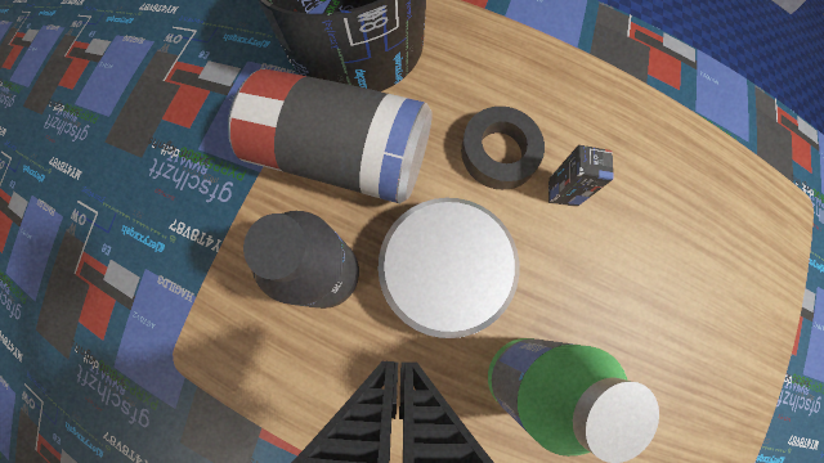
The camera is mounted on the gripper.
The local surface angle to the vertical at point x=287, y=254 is 90°.
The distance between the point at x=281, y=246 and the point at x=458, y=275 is 107 millimetres.
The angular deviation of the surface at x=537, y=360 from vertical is 1°.
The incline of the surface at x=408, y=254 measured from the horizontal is 0°.
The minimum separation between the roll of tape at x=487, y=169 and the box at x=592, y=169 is 12 millimetres.
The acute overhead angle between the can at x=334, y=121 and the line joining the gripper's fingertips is 15°.
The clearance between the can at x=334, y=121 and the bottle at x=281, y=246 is 28 millimetres.
